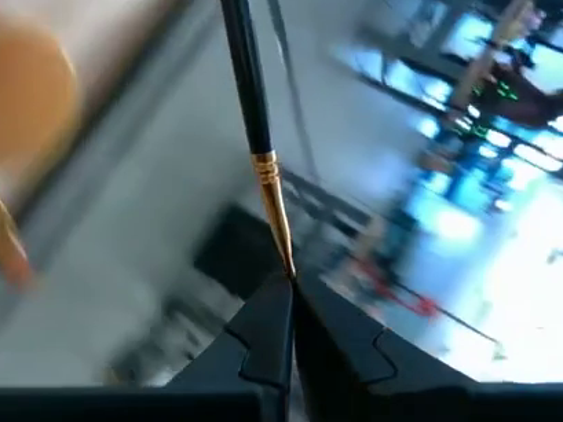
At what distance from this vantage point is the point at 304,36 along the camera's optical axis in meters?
2.514

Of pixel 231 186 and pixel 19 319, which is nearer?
pixel 19 319

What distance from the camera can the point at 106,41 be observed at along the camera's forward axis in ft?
1.217

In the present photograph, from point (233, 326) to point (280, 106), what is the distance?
8.875ft

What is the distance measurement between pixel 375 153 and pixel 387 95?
475 millimetres

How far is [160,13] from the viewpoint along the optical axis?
1.333 feet

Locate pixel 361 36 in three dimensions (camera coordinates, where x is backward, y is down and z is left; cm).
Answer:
(-320.7, -123.4, -55.9)

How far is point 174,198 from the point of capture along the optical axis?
2.244 metres

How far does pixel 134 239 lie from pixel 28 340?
0.627 metres

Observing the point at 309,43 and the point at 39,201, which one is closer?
the point at 39,201

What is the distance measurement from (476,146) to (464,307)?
4.364 ft

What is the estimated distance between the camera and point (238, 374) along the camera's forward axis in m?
0.060

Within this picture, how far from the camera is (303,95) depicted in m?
2.899

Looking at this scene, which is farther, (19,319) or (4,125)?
(19,319)

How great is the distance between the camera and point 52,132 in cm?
24.1

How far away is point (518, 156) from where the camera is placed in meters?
3.614

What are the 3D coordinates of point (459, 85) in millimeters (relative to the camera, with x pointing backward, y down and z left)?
(-3118, -853, -1205)
